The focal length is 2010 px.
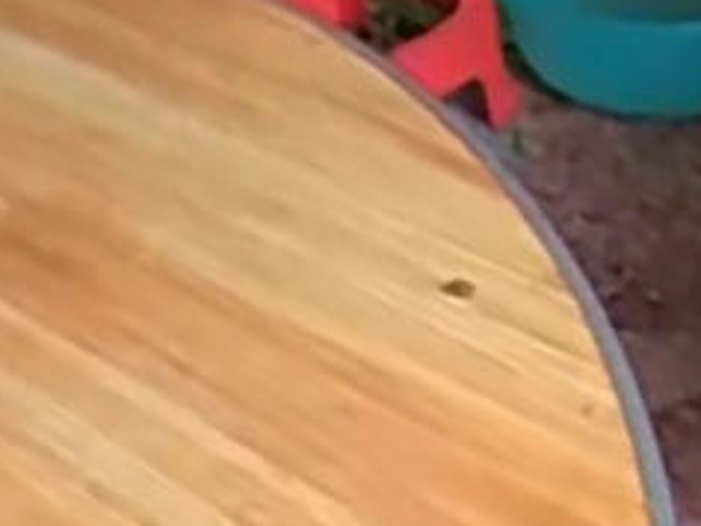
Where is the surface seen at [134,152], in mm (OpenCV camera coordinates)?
(-79, -41, 734)

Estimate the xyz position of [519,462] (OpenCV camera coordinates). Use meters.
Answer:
(0.047, 0.055, 0.559)

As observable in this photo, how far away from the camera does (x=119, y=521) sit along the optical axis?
0.551 metres

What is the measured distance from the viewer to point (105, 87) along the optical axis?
0.772 m

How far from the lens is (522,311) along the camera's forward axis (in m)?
0.621

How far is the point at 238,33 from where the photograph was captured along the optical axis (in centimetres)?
80.7

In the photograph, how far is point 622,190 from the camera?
212.6 centimetres

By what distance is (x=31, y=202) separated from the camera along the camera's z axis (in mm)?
700

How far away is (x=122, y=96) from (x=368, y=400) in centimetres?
22.6

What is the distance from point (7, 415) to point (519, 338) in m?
0.154

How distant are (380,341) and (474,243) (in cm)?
5.9

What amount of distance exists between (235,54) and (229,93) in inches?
1.18

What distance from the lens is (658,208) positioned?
82.49 inches

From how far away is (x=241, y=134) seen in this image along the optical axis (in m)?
0.739

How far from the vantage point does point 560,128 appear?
7.321ft

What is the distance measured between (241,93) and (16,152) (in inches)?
3.55

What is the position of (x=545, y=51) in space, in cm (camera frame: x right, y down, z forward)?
(22.2, -24.1, 227.5)
